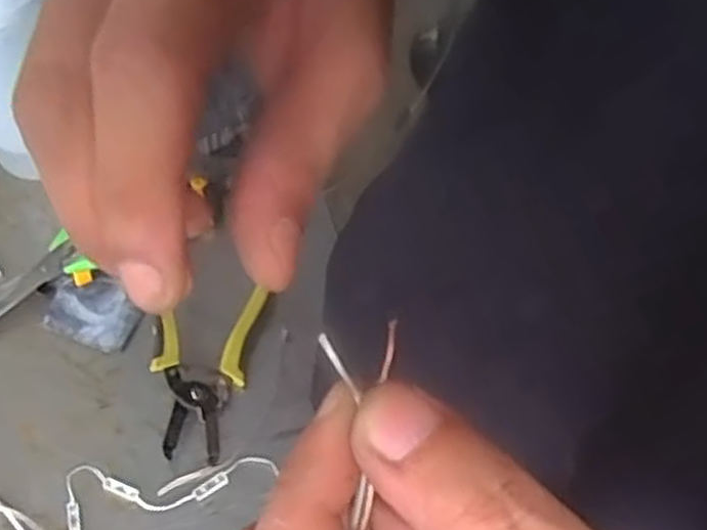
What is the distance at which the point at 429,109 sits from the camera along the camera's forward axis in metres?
0.310

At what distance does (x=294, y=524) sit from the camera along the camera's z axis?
14.7 centimetres

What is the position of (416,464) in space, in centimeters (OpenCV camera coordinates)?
(1.1, 3.7, 15.0)

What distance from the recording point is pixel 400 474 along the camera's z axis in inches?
5.90

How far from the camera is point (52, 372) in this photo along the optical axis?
22.96 inches

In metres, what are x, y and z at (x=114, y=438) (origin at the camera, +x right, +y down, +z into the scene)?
(-0.170, 0.124, 0.562)

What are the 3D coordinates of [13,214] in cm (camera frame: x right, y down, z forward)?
(-27.9, -4.1, 65.7)

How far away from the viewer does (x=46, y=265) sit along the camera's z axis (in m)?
0.627

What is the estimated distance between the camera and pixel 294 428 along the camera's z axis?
57.9 centimetres

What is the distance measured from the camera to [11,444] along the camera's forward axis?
552 mm

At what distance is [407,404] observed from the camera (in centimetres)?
15.5

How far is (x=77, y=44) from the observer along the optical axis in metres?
0.152
